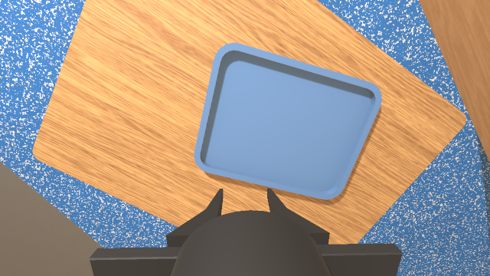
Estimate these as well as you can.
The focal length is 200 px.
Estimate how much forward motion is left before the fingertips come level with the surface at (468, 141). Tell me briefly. Roughly 5 inches ahead of the tips.
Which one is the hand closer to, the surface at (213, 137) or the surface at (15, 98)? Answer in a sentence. My pick is the surface at (213, 137).
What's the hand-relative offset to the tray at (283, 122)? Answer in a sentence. I'd say 2 inches right, 1 inch up and 5 inches forward.
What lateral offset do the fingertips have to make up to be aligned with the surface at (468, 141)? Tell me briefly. 12 inches right, more or less.
